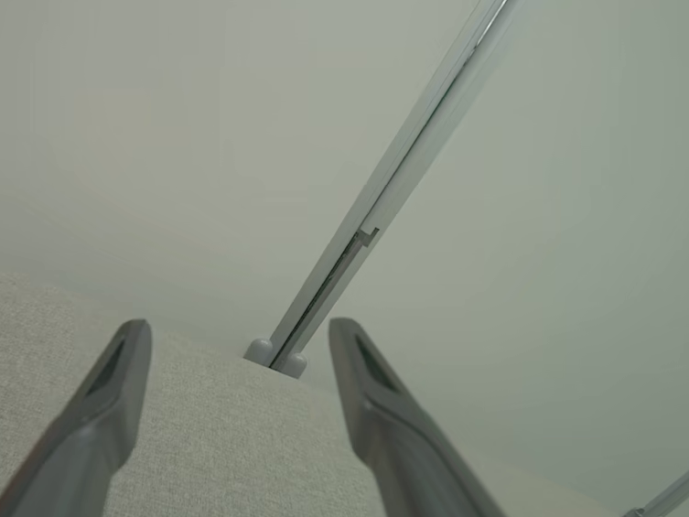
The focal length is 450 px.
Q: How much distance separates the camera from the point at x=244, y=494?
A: 272 mm.
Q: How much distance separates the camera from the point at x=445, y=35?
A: 670 mm.
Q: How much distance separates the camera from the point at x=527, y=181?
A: 778 mm.
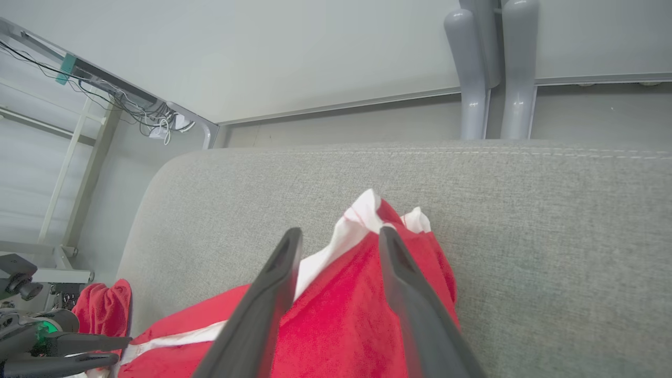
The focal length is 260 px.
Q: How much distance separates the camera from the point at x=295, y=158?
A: 276 mm.
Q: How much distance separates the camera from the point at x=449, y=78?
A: 456 mm.
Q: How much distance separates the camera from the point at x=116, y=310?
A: 370 mm.
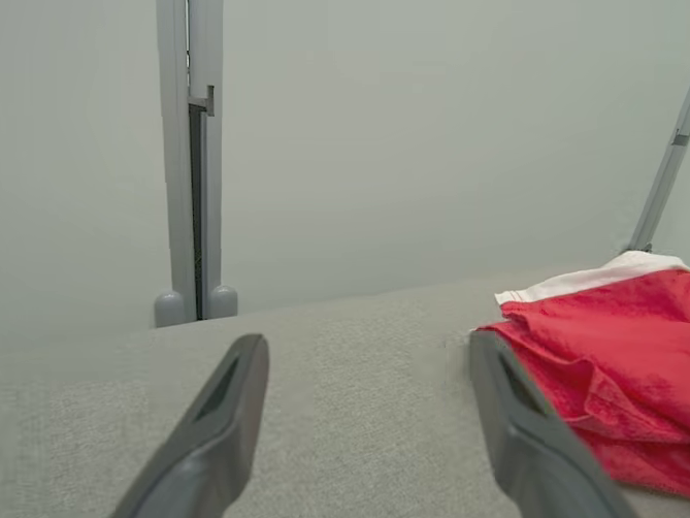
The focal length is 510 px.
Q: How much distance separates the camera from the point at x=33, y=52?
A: 531 mm.
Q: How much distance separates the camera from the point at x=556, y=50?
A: 832 mm.
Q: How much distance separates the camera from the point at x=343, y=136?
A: 726 mm.
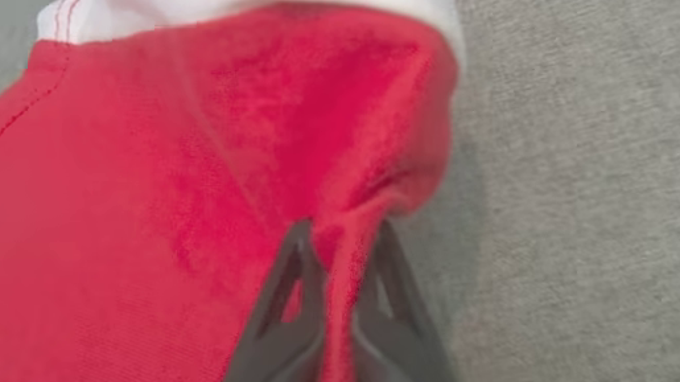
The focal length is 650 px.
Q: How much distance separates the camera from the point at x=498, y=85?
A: 170 mm.
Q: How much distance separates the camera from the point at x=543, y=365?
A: 138 mm.
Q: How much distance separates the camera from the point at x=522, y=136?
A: 161 mm.
